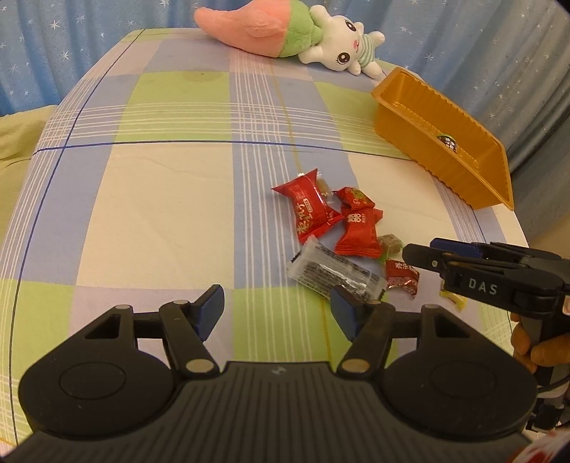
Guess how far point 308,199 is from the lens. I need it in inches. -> 9.6
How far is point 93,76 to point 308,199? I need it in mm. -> 435
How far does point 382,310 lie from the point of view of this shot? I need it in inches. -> 3.6
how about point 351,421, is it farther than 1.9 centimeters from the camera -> yes
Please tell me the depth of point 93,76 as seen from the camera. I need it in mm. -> 330
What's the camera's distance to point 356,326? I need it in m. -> 0.096
